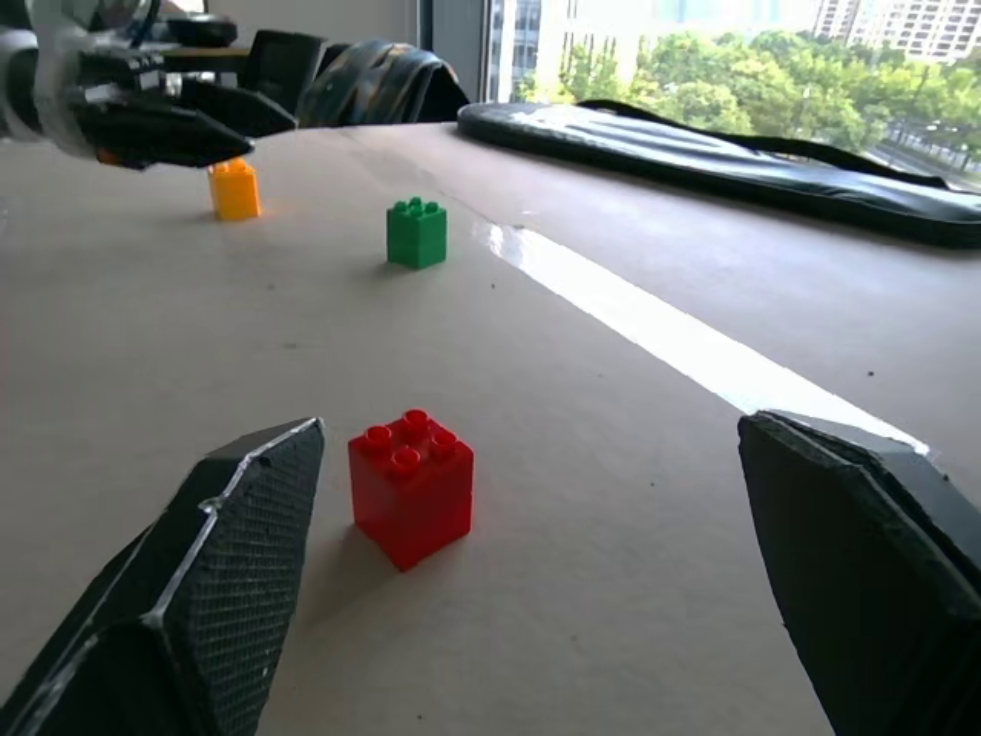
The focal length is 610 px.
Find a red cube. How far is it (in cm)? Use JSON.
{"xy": [411, 483], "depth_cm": 18.4}
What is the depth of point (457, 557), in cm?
20.2
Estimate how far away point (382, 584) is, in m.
0.19
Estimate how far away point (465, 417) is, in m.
0.27
